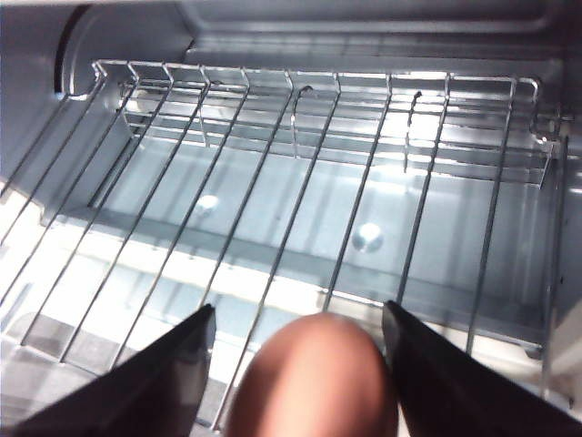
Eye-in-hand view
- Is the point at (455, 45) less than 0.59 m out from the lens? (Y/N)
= Y.
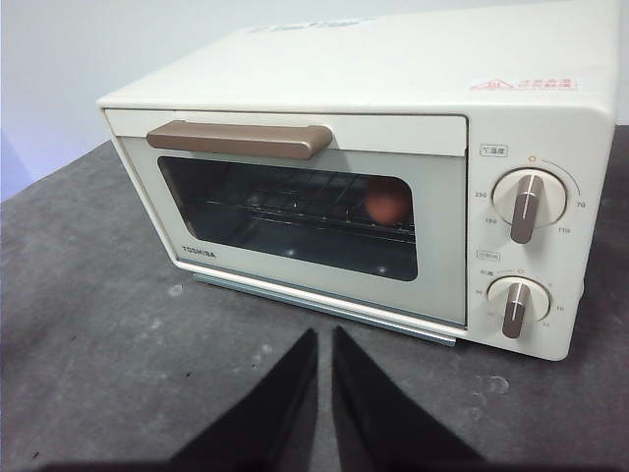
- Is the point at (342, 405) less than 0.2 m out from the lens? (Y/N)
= Y.
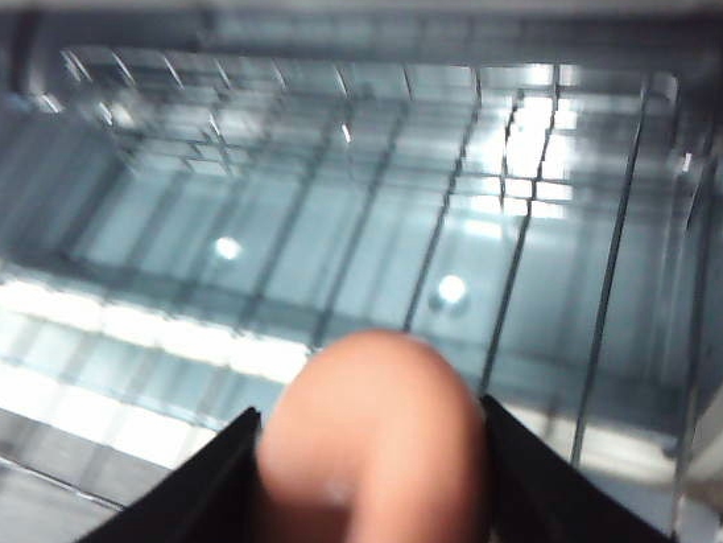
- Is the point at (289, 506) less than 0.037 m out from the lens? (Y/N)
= N.
